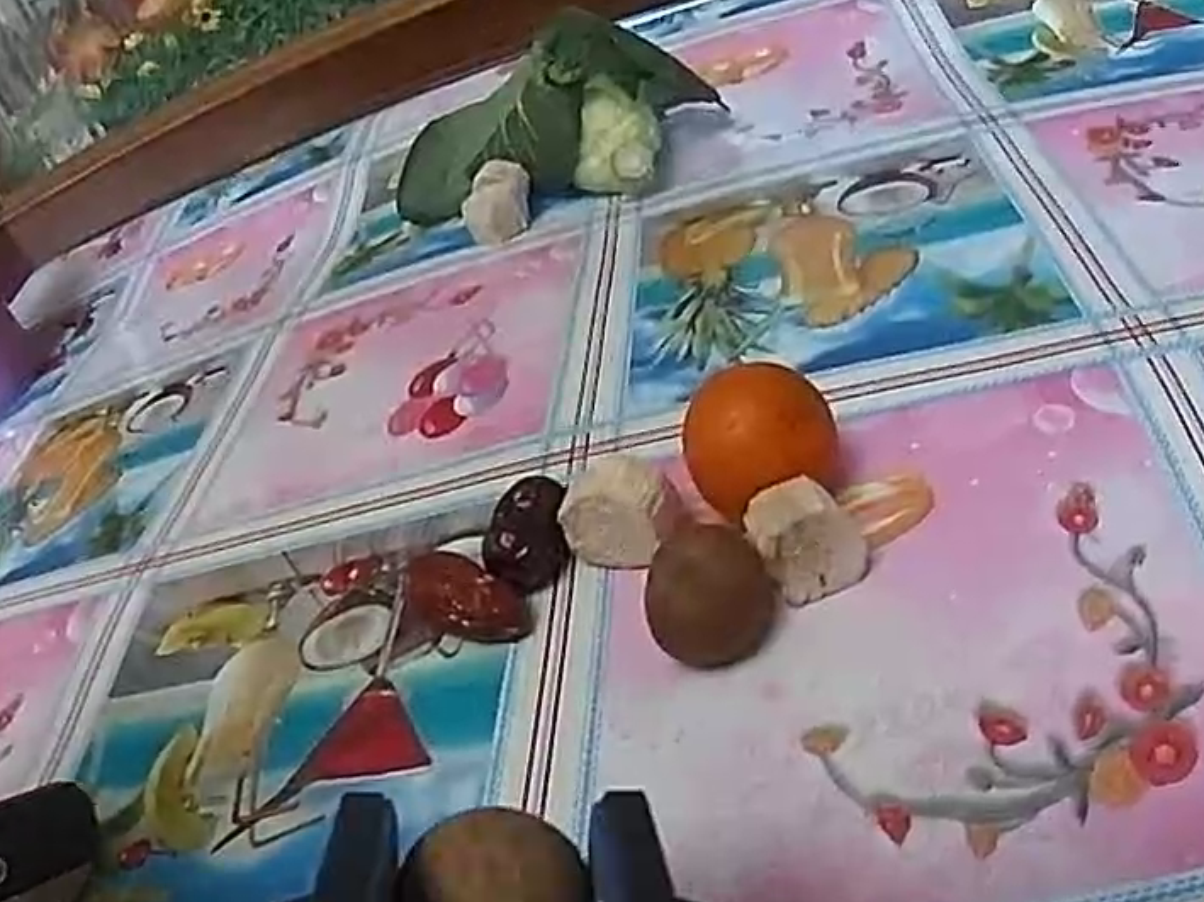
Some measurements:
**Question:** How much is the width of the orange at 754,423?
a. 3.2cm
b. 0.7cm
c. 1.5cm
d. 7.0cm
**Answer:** a

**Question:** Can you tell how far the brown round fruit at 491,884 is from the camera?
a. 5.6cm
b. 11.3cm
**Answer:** b

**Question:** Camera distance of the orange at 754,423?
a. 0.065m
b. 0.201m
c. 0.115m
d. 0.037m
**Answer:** b

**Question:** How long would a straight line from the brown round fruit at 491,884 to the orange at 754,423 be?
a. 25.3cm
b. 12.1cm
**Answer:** b

